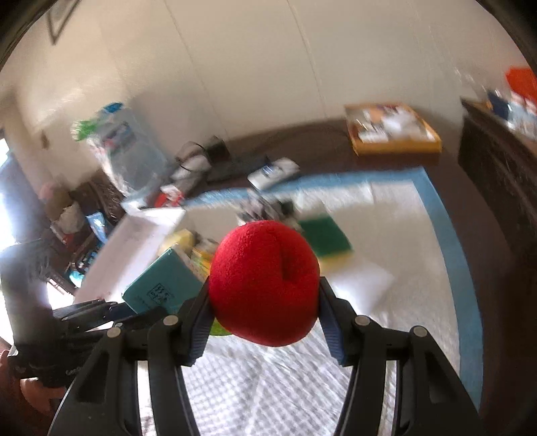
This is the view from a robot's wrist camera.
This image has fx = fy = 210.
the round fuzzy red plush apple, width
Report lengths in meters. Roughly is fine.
0.06 metres
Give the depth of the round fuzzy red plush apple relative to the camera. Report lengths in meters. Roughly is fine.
0.10 metres
